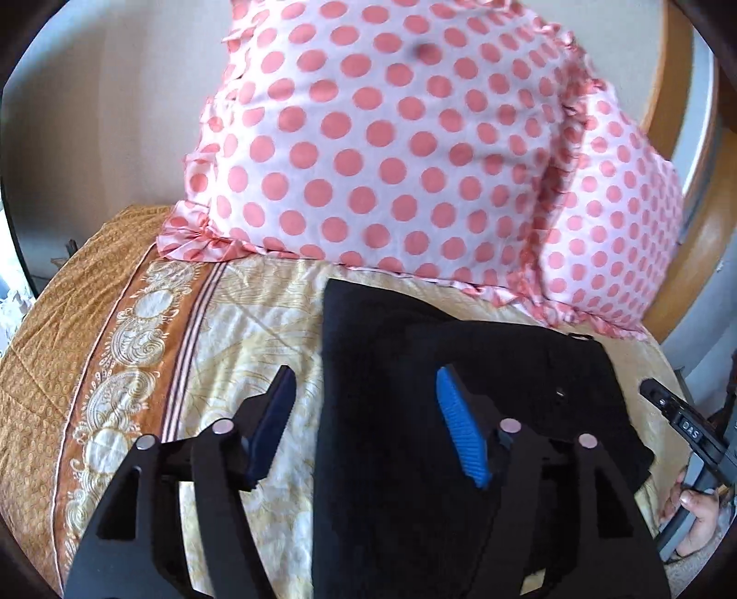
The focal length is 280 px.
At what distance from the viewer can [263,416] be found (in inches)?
3.07

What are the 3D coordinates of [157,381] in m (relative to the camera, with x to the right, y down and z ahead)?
(-0.162, 0.062, 0.168)

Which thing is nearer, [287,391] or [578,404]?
[287,391]

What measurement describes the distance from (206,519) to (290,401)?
2.52 inches

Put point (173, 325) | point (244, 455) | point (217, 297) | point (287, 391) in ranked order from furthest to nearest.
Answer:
point (217, 297) > point (173, 325) > point (287, 391) > point (244, 455)

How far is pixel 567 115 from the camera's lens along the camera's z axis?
0.27m

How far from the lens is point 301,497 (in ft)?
0.47

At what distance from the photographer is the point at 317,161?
250mm

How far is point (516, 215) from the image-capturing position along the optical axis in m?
0.31

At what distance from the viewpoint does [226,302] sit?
0.24 metres

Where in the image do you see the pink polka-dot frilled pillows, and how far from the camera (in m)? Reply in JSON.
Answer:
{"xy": [414, 161], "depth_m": 0.261}

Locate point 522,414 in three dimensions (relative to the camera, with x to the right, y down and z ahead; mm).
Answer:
(125, 91, 191)

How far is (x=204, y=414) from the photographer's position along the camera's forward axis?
163mm

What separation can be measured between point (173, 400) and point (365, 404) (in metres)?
0.14

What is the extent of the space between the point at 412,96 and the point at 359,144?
0.256ft

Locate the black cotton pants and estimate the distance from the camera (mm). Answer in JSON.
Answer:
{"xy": [384, 407], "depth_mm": 177}

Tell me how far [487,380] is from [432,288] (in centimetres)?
15.5

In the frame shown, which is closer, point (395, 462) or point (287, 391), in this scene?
point (287, 391)

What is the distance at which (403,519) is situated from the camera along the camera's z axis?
0.420ft
